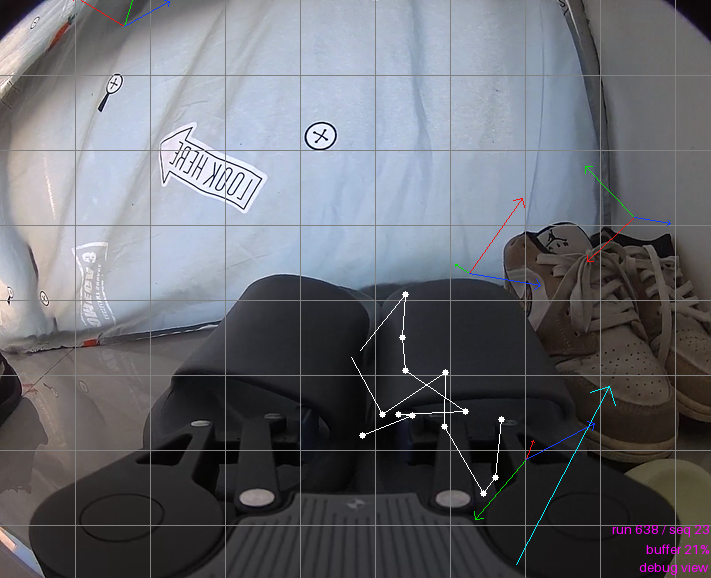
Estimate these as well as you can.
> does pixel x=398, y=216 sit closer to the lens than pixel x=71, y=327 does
Yep
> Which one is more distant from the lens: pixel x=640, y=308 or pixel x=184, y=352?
Pixel x=184, y=352
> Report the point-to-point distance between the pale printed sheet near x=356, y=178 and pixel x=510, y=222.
Approximately 17.4 cm
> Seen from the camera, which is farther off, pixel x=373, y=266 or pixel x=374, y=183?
Pixel x=373, y=266
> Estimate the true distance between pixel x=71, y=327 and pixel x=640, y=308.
Approximately 74.8 cm
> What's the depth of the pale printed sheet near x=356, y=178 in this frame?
Approximately 30.8 cm
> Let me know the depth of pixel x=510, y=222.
Approximately 32.7 cm
